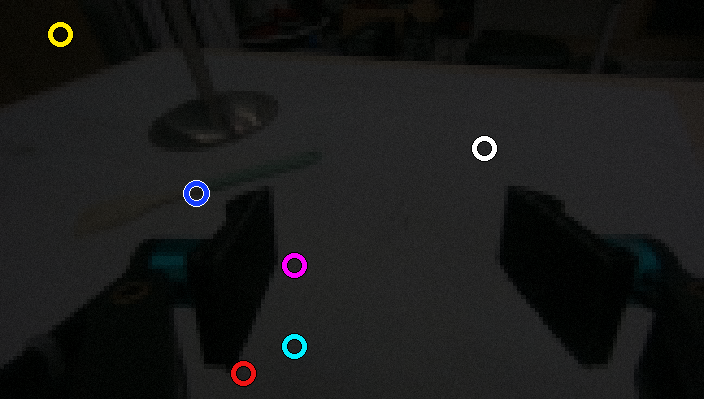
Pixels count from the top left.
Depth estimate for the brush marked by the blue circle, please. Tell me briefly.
That's 30.2 cm.
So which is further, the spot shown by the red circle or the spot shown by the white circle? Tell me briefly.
The more distant is the spot shown by the white circle.
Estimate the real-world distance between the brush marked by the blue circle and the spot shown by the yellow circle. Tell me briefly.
Roughly 172.6 cm in a straight line.
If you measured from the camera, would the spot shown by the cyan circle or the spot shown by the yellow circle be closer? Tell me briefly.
That's the spot shown by the cyan circle.
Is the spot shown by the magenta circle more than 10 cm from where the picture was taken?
Yes.
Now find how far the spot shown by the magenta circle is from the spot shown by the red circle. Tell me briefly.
Around 7.1 cm.
